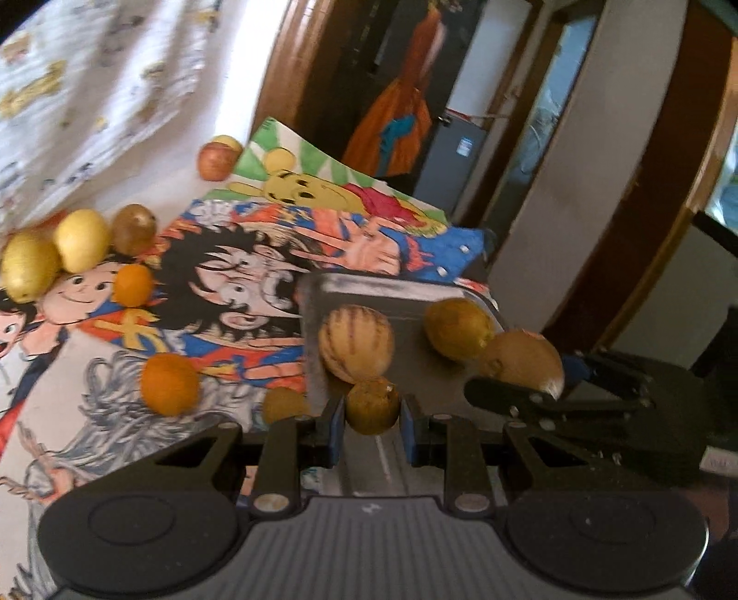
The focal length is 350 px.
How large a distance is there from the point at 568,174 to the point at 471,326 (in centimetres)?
133.8

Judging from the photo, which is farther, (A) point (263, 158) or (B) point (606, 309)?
(B) point (606, 309)

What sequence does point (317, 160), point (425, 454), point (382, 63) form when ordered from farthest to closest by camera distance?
1. point (382, 63)
2. point (317, 160)
3. point (425, 454)

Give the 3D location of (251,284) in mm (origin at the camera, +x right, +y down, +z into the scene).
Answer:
(-107, -32, 290)

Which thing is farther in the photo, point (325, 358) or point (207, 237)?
point (207, 237)

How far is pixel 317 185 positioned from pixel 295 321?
34.2cm

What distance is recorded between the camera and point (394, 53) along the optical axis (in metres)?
0.724

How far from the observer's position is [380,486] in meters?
0.181

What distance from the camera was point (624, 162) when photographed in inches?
32.76

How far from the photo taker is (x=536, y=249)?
1.350 meters

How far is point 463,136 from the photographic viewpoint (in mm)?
1676

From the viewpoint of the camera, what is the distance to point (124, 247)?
0.799 feet

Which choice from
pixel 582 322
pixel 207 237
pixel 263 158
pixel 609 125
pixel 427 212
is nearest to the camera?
pixel 207 237

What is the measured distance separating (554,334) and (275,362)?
0.968m

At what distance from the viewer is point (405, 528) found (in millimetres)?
51

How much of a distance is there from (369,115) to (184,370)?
0.889 meters

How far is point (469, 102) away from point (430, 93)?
121.0 cm

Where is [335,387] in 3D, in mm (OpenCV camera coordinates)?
(-25, 44, 221)

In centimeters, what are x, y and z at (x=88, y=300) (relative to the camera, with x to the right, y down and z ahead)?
(-22.6, -1.6, 20.3)

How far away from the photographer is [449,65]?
103.5 cm

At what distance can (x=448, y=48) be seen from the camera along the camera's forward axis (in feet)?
3.096

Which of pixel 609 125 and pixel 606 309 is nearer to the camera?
pixel 606 309

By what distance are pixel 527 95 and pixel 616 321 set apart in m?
1.929
